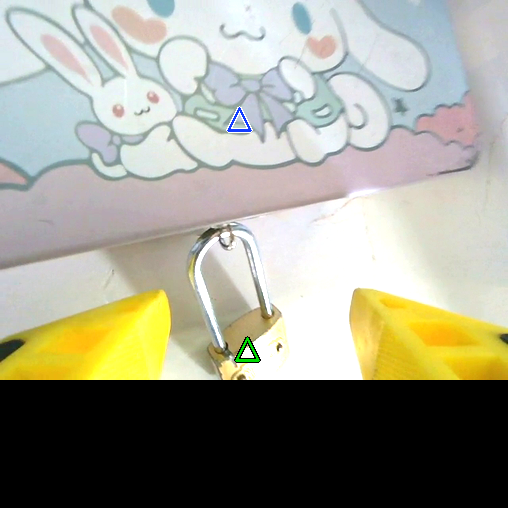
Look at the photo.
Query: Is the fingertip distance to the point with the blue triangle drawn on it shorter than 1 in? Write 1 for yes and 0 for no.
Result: 0
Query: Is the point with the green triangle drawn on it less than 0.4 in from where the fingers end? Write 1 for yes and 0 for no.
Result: 0
